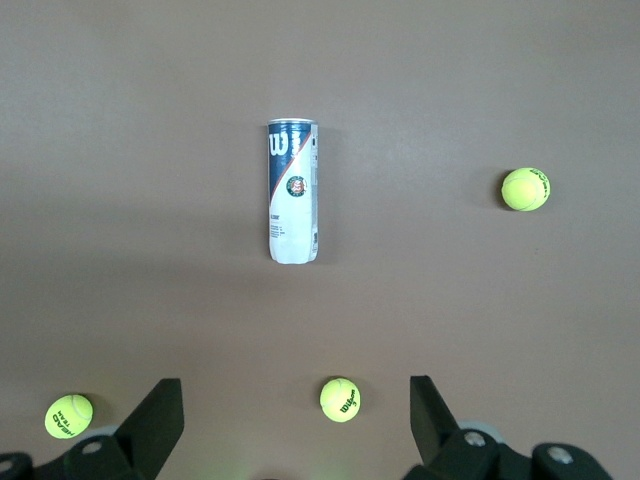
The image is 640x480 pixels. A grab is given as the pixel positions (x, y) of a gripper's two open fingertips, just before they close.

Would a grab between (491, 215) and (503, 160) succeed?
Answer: No

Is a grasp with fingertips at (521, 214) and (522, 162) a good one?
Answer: Yes

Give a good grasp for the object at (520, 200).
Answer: [[517, 216], [526, 161]]

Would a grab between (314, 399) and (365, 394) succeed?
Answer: Yes

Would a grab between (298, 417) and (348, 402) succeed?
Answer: No

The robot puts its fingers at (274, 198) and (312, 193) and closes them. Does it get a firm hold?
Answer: No

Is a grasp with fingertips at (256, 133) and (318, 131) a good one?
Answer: No

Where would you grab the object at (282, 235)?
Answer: [[263, 193], [323, 193]]

